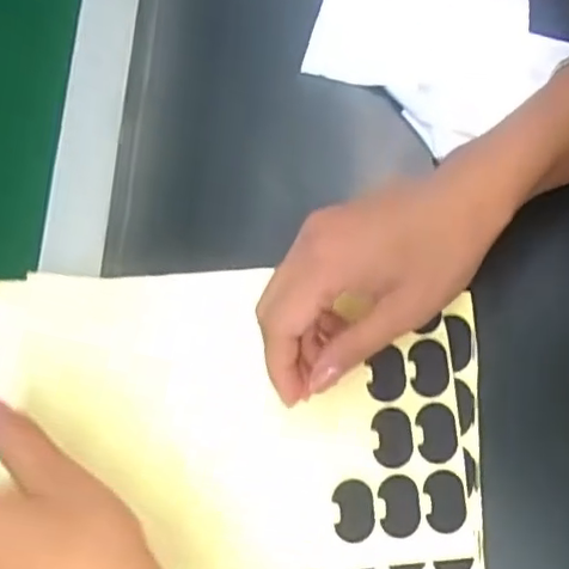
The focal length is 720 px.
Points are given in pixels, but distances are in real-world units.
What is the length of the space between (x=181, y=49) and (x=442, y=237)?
232 millimetres

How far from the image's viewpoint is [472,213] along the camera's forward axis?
1.021 ft

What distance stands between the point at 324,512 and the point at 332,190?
0.744 ft

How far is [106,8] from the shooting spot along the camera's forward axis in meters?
0.437

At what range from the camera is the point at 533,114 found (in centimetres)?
34.8

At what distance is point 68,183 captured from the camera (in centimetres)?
43.7

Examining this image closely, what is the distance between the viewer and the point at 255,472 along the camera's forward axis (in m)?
0.349

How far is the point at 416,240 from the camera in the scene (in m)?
0.306

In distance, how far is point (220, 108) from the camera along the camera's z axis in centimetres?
47.1

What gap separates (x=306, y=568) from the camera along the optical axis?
33.5 centimetres

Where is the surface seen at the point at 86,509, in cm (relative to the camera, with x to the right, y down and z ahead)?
(-6.6, 7.9, 26.5)

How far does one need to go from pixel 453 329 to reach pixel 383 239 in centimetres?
7.9

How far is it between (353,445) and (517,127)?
0.177m

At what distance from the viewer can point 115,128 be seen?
41.9 centimetres

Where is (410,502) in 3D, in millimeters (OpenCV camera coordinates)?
(62, 105, 337)

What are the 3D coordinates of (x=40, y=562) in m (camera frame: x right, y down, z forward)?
(-0.077, 0.091, 0.250)

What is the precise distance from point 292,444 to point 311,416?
0.63 inches

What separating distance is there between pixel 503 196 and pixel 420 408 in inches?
4.37
